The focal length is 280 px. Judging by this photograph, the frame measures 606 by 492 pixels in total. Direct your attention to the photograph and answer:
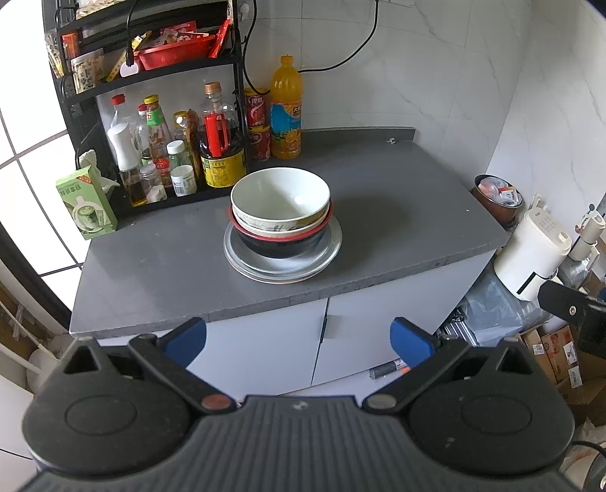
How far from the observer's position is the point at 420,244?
55.2 centimetres

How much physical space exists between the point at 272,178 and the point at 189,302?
26.0 centimetres

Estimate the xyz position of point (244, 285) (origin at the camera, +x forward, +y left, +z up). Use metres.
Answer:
(0.476, 0.093, -0.053)

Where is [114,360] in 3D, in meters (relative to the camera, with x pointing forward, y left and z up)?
(0.075, 0.062, -0.035)

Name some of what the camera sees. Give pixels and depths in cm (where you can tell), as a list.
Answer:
- white bowl (279, 200): 50.0 cm
- patterned bowl (280, 227): 39.2 cm
- orange drink bottle (286, 110): 64.2 cm
- grey countertop (379, 212): 61.3 cm
- black wire rack (68, 102)

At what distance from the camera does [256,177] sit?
0.477 m

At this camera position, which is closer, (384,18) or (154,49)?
(154,49)

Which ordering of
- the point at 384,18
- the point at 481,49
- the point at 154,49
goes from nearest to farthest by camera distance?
the point at 154,49 → the point at 384,18 → the point at 481,49

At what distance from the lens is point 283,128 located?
68.1 cm

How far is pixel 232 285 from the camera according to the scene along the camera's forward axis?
47.4 cm

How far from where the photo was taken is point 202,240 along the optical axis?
0.545 meters

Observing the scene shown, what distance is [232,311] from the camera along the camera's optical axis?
45.3cm

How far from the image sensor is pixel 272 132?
27.71 inches

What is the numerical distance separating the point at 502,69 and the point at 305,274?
116.3cm

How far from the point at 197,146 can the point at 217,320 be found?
1.285ft

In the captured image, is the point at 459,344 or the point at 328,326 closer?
the point at 459,344

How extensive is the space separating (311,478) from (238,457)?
1.4 centimetres

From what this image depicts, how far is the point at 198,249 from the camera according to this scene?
528 millimetres
